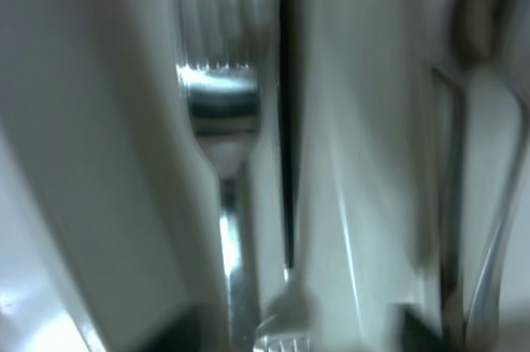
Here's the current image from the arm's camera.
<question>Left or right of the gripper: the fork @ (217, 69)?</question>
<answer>Left</answer>
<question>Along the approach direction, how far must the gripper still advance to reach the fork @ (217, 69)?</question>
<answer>49 millimetres</answer>
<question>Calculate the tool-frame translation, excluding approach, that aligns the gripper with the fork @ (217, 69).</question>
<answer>Left: 26 millimetres and up: 60 millimetres</answer>
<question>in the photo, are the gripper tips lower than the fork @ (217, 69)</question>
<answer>Yes</answer>
